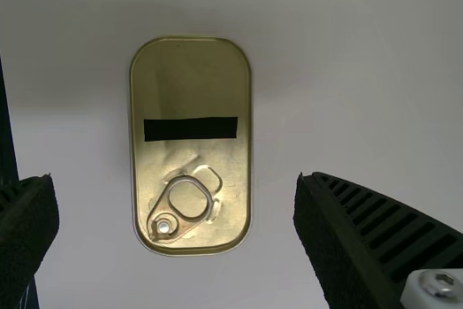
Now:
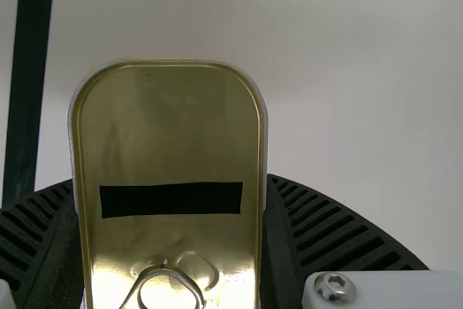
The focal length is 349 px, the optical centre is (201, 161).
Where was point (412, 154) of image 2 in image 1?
[393, 27]
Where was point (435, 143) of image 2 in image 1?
[415, 11]
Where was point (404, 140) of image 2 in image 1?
[382, 13]
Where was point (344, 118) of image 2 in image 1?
[315, 2]
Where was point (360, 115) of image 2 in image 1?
out of view
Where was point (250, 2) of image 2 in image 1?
out of view
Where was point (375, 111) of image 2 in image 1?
out of view
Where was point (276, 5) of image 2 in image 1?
out of view
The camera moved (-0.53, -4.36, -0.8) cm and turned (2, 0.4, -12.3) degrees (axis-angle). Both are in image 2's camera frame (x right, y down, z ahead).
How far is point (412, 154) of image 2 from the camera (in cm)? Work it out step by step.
Same point in image 1: (393, 27)
Lens distortion: small
Without the rotation = (393, 27) rotated by (-2, -0.4, 12.3) degrees = (410, 84)
Shift in y = 84 - 154 = -70 px
Pixels from centre = 84 - 161 = -77 px
Depth = (focal length * move down - pixels from centre * move ahead) / shift = (349 * (-4.36) - (-77) * (-0.8)) / (-70) = (-1521.64 - 61.6) / (-70) = -1583.24 / (-70) = 22.6 cm
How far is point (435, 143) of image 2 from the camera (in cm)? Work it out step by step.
Same point in image 1: (415, 11)
Lens distortion: small
Without the rotation = (415, 11) rotated by (-2, -0.4, 12.3) degrees = (434, 73)
Shift in y = 73 - 143 = -70 px
Pixels from centre = 73 - 161 = -88 px
Depth = (focal length * move down - pixels from centre * move ahead) / shift = (349 * (-4.36) - (-88) * (-0.8)) / (-70) = (-1521.64 - 70.4) / (-70) = -1592.04 / (-70) = 22.7 cm
